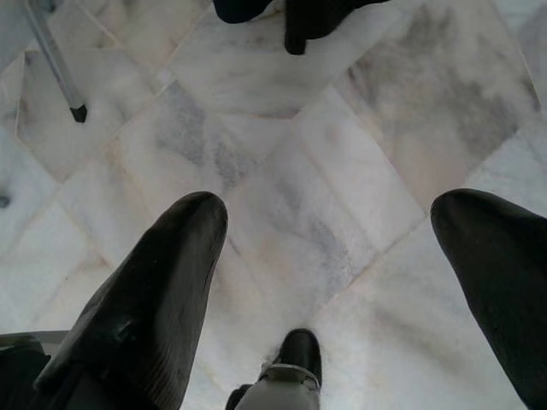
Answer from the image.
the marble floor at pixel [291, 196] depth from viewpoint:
0.662 meters
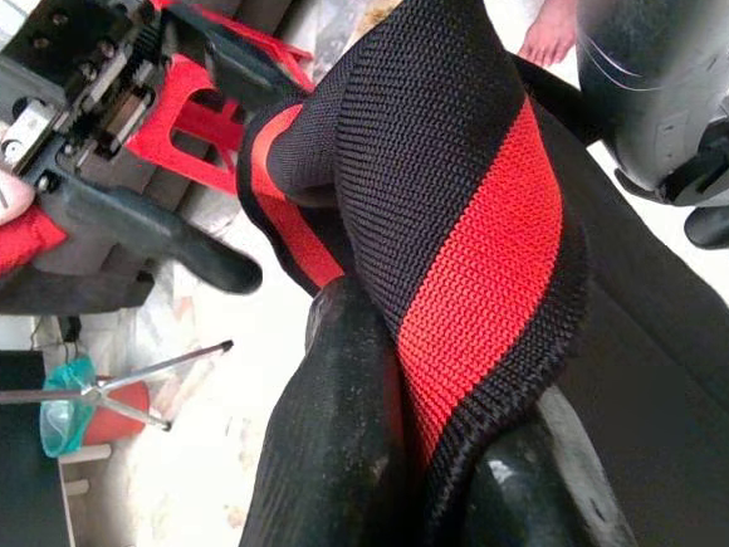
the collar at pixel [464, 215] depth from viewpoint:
0.060 meters
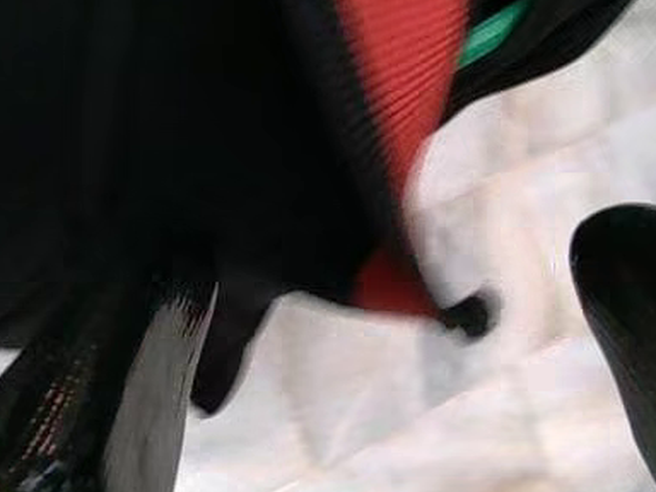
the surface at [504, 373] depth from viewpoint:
0.964 meters
